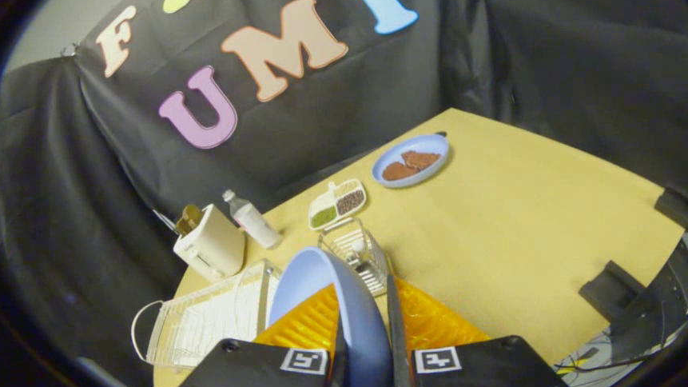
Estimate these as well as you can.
the point at column 246, row 245 observed depth (cm)	75.3
divided dish (x, y)	column 337, row 203
light blue plate (x, y)	column 367, row 342
